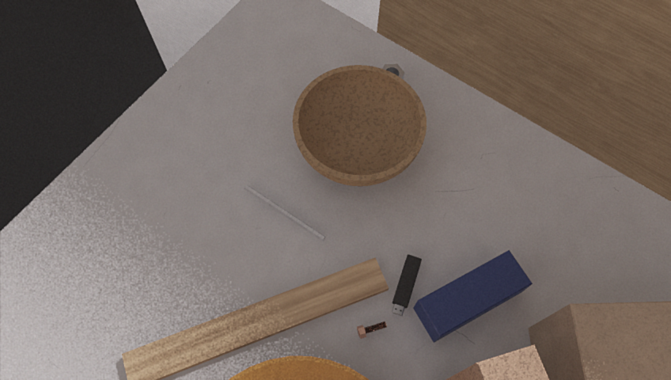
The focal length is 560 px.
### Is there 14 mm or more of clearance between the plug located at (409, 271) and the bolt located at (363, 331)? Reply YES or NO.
NO

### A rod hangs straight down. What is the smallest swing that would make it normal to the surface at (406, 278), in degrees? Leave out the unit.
1

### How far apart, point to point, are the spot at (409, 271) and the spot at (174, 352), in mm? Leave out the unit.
178

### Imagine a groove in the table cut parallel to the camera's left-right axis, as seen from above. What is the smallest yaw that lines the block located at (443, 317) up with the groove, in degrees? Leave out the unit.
28

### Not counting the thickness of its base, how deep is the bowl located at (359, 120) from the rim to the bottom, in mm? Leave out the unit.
32

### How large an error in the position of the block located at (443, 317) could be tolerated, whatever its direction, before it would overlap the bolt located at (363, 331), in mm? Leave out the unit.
24

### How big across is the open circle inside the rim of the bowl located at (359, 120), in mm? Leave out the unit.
95

